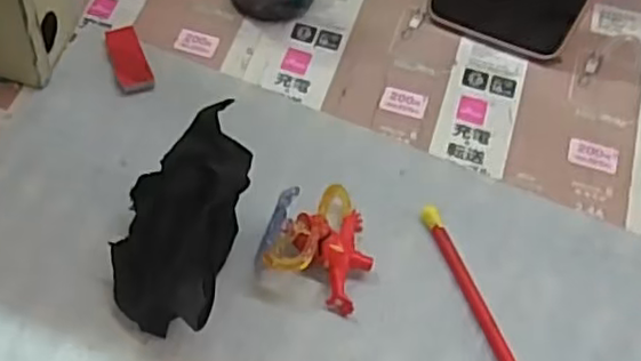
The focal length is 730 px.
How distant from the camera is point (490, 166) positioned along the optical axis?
386 mm

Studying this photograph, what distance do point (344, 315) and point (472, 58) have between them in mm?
174

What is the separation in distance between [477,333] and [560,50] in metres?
0.177

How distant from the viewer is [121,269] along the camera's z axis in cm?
30.6

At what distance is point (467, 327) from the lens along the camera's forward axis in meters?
0.333

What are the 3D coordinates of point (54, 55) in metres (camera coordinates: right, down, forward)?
(-0.144, -0.068, 0.378)

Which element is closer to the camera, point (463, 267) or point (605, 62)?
point (463, 267)

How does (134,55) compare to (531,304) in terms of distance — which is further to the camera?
(134,55)

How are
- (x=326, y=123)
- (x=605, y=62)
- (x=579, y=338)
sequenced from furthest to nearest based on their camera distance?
1. (x=605, y=62)
2. (x=326, y=123)
3. (x=579, y=338)

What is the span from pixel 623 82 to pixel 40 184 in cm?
31.2

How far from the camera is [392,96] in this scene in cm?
40.4

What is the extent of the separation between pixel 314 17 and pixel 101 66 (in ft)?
0.415

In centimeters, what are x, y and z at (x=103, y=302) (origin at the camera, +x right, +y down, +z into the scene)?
(-9.7, 5.5, 31.2)

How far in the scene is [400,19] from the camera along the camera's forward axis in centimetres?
43.3

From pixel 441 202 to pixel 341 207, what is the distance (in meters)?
0.050

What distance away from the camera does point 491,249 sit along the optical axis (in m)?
0.357

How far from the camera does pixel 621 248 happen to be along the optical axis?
36.8 centimetres

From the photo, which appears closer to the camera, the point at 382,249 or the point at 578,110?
the point at 382,249

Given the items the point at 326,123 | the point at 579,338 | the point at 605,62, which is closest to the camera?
the point at 579,338

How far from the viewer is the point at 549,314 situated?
13.42 inches

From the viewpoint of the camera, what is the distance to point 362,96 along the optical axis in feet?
1.315

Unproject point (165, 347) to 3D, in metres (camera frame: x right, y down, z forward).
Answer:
(-0.067, 0.073, 0.306)

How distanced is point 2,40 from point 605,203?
309mm
